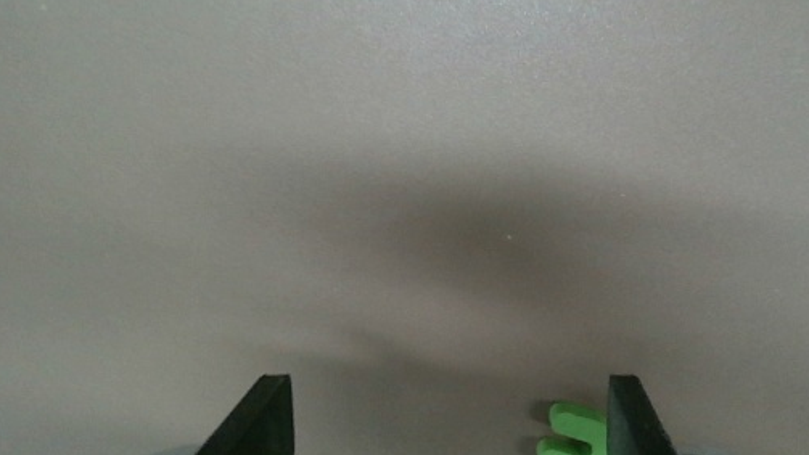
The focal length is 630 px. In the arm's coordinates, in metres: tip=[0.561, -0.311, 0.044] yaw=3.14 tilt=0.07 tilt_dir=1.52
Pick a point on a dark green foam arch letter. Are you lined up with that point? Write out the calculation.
Dark green foam arch letter: pixel (573, 444)
Going straight down, the gripper lands at: (459, 316)
Error right in the picture ≈ 0.039 m
Error up in the picture ≈ -0.048 m
Picture right, in the arm's axes = (cos(yaw), sin(yaw)) = (cos(3.14), sin(3.14)) = (-1.000, 0.002)
Picture up, in the arm's axes = (-sin(yaw), cos(yaw)) = (-0.002, -1.000)
Move = error right · picture right + error up · picture up = 0.039 · (-1.000, 0.002) + (-0.048) · (-0.002, -1.000) = (-0.039, 0.048) m
Goal = tip + move = (0.561, -0.311) + (-0.039, 0.048) = (0.522, -0.263) m
Length of the move = √((-0.039)² + 0.048²) = 0.062 m
Lined up (within 0.02 m)? 0.062 ≥ 0.02, so no
